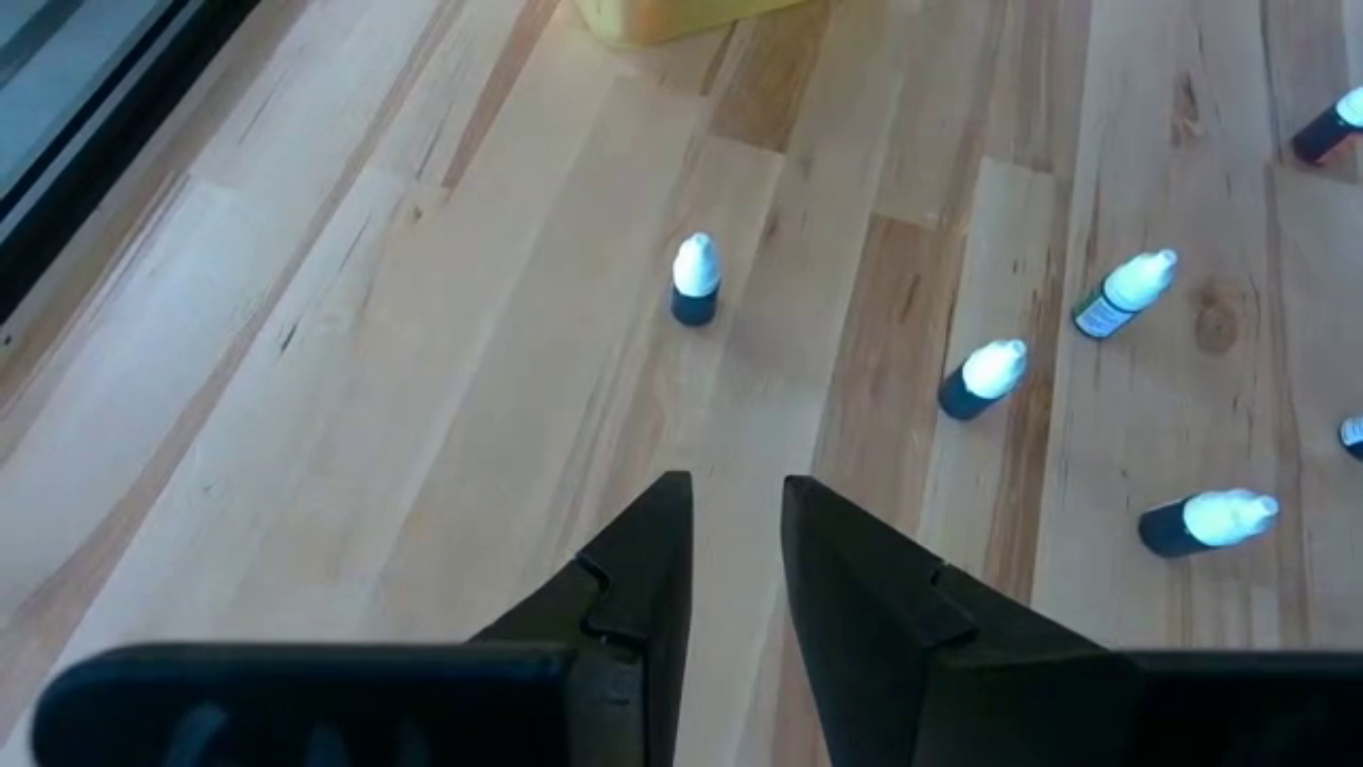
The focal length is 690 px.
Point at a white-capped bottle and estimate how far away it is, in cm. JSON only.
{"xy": [1138, 284], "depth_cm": 26.1}
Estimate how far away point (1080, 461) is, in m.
0.271
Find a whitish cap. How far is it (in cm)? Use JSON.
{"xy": [697, 256], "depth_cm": 24.9}
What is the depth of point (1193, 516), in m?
0.235
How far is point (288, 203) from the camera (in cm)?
30.0
